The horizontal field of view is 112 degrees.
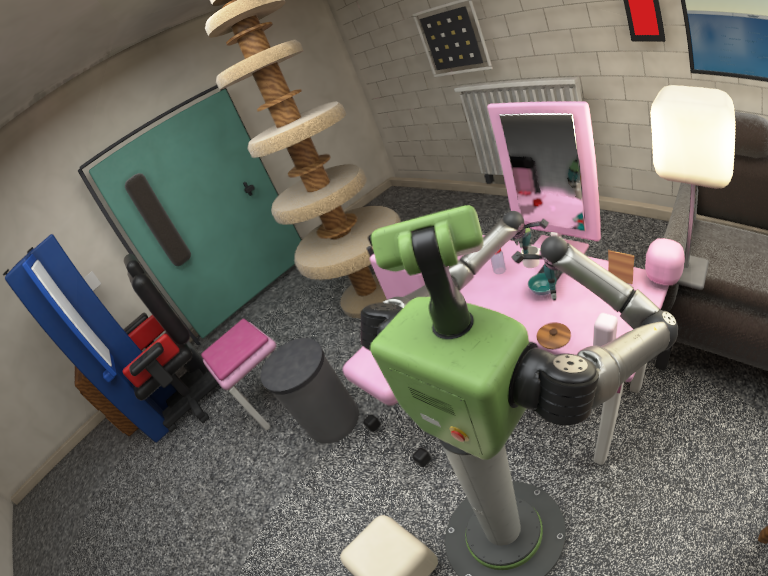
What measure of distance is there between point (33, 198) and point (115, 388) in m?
1.87

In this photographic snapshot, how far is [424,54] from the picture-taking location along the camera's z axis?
3.49 meters

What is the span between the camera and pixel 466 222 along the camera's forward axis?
597 mm

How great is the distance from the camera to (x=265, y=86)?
2.15m

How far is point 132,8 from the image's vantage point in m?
1.80

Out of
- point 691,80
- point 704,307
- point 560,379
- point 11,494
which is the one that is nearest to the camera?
point 560,379

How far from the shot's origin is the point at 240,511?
1967 millimetres

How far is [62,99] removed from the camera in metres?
2.33

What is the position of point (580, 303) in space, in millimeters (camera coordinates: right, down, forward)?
(757, 60, 1378)

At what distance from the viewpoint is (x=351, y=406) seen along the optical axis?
2.23m

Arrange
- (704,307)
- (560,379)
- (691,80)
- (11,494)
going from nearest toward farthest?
(560,379) < (704,307) < (691,80) < (11,494)

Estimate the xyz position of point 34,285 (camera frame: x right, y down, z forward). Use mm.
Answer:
(-2272, -16, 1830)

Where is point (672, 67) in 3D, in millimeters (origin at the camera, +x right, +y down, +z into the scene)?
(2084, -1593, 1967)

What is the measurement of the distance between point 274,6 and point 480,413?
8.110 ft

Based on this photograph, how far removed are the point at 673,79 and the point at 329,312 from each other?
334.0cm

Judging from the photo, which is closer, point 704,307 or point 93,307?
point 704,307

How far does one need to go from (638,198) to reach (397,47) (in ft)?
9.36

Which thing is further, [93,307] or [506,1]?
[506,1]

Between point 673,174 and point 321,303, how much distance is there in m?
2.88

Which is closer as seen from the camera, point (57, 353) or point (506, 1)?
point (506, 1)

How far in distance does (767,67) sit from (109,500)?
5.64 metres

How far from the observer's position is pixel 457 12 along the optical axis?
274.5 centimetres

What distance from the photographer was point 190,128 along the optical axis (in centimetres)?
298.2
